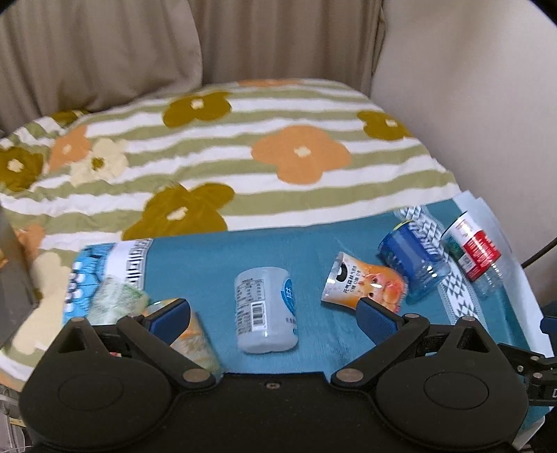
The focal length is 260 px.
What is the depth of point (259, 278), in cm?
24.6
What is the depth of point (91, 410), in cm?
3.8
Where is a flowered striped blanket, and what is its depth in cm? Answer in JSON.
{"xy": [243, 146], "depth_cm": 74.0}
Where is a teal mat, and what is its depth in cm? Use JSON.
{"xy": [216, 258], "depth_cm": 32.4}
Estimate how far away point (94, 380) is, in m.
0.049
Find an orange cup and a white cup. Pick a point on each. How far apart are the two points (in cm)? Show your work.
Orange cup: at (365, 282), depth ≈ 24.9 cm
White cup: at (266, 309), depth ≈ 22.7 cm
Gap across the image ≈ 10.1 cm
Depth gap = 24.9 - 22.7 = 2.2 cm
Total distance = sqrt(gap across the image^2 + depth gap^2) = sqrt(10.1^2 + 2.2^2) = 10.3 cm
